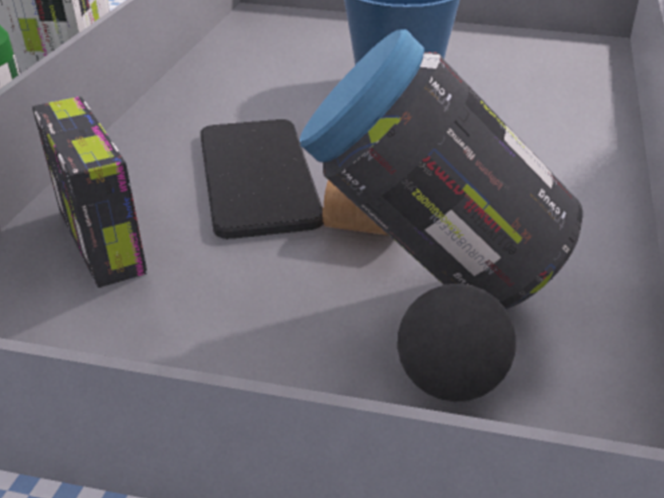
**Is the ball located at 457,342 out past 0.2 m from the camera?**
yes

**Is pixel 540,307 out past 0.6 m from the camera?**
no

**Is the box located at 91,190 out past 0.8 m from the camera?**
no

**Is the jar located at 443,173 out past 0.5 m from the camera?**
no

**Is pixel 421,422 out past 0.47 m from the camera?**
no

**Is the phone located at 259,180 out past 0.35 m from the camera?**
yes

